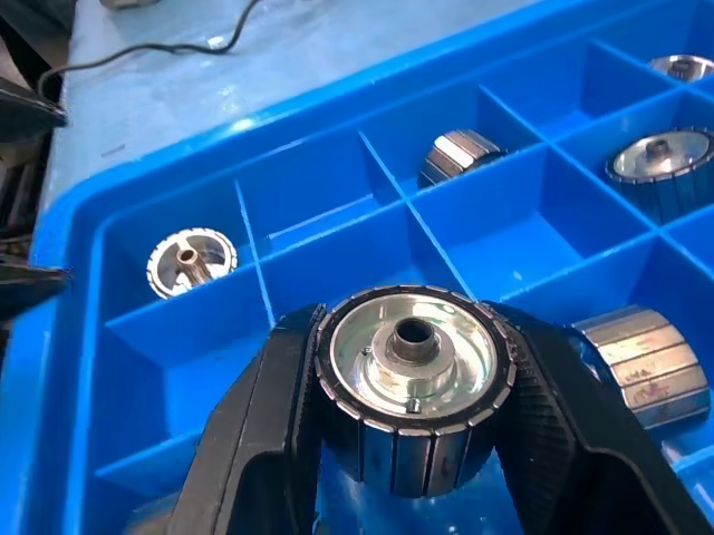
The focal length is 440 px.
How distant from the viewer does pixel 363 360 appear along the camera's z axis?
7.8cm

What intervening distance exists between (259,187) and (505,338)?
0.12 meters

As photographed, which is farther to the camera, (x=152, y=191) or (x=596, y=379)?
(x=152, y=191)

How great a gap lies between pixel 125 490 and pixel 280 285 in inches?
2.82

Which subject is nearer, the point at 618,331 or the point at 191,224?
the point at 618,331

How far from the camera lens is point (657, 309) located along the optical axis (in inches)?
5.09

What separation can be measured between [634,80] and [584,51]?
0.085ft

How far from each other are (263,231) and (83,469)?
108 millimetres

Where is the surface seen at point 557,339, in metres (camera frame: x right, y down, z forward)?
(0.036, 0.013, 0.075)

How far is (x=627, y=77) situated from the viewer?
0.18m

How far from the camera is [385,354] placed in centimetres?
7.5

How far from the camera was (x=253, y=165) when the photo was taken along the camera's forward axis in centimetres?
16.9

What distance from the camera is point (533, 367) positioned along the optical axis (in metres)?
0.07

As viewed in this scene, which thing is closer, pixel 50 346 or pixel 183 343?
pixel 50 346

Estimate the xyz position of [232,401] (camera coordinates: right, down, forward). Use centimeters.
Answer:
(-1.7, 2.0, 6.4)

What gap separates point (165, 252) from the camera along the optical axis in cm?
16.1

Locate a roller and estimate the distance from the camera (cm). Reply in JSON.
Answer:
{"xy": [414, 386], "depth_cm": 7.1}

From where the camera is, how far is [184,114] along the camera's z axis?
329mm
